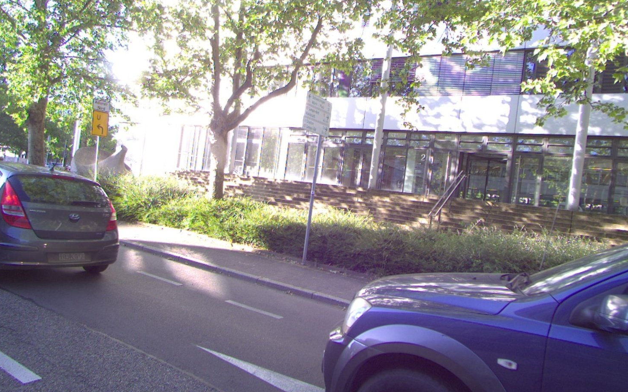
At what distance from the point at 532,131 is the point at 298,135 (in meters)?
12.9

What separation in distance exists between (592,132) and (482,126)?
4.32m

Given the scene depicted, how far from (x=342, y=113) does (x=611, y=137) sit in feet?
40.7

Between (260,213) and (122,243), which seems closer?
(122,243)

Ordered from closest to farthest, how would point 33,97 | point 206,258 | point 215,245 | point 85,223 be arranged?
point 85,223 → point 206,258 → point 215,245 → point 33,97

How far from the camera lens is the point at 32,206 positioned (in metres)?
5.03

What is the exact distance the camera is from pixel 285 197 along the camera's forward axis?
18.5 meters

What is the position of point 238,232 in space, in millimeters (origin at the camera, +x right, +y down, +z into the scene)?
(-1892, 893, 10548)

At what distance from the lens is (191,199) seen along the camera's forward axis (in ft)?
43.8

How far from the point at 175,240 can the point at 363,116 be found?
49.8 feet

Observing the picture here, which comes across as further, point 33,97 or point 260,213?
point 33,97

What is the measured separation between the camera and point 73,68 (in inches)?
797

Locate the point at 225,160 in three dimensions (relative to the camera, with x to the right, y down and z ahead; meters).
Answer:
(-2.49, -0.96, 11.83)

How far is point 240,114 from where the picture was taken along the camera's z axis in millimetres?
13355

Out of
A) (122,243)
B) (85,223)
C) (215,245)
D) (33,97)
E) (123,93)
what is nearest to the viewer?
(85,223)

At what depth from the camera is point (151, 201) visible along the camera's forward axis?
12.4m

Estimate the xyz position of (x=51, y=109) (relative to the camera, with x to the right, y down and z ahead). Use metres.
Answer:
(-11.52, -3.65, 18.34)

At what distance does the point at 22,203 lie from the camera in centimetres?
510

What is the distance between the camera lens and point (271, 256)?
32.3 ft

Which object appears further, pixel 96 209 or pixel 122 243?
pixel 122 243

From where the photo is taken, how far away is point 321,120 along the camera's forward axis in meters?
9.07

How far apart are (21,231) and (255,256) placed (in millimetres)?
5231

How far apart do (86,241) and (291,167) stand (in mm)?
21074
